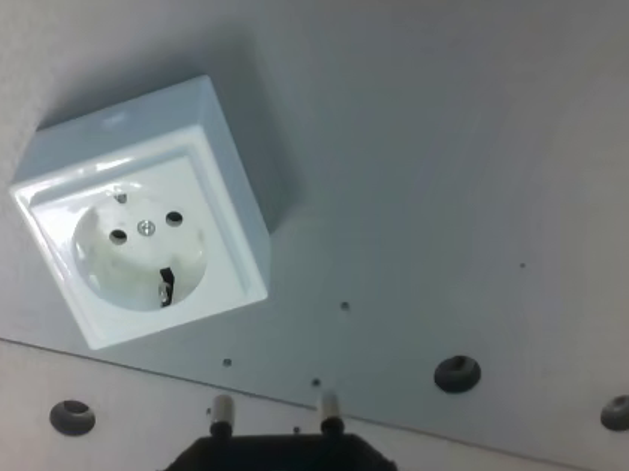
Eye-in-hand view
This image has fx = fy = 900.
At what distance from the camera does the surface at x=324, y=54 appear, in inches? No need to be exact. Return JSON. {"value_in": 12}
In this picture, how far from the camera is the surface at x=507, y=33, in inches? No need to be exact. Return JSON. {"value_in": 12}
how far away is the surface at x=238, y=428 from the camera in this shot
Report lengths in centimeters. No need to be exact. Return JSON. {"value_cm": 36}
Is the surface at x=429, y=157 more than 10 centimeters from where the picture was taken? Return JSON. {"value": true}
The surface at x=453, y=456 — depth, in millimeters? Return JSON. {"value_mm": 372}
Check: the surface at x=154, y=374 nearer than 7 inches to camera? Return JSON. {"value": false}
